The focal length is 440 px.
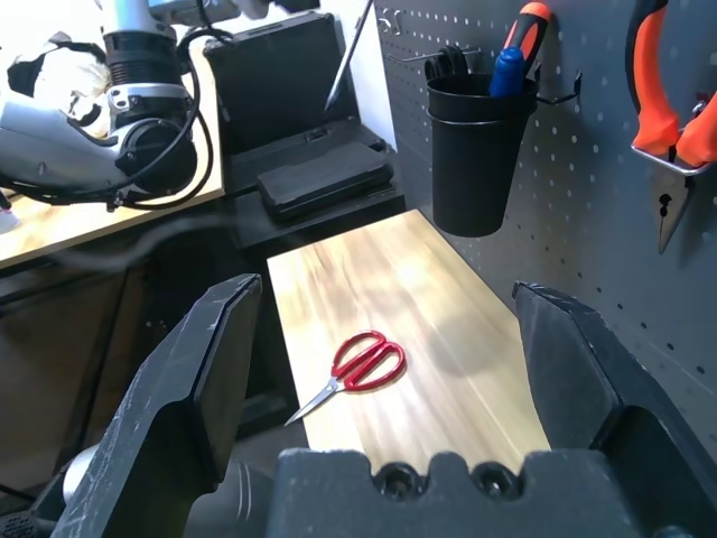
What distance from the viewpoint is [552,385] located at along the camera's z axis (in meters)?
0.10

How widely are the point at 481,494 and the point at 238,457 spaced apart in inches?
48.33

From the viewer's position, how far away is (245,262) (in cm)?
103.0

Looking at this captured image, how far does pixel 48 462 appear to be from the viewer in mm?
1193

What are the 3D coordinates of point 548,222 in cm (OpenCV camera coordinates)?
(19.0, -4.5, 42.0)

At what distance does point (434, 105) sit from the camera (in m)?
0.33

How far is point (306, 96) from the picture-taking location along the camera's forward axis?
164.5 centimetres

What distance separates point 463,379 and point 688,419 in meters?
0.21

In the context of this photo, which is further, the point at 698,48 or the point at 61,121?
the point at 61,121

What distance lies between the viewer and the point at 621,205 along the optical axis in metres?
0.32

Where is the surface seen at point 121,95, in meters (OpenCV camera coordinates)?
(-0.190, -0.145, 0.366)

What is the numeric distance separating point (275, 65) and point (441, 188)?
1.44 metres

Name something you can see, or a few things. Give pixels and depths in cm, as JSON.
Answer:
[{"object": "scissors", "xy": [352, 364], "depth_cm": 54.5}]

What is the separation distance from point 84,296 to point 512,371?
5.954ft

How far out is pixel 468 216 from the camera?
358 mm

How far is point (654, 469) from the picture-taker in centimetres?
7.3

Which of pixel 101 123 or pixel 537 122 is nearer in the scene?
pixel 537 122

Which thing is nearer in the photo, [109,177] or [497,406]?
[109,177]
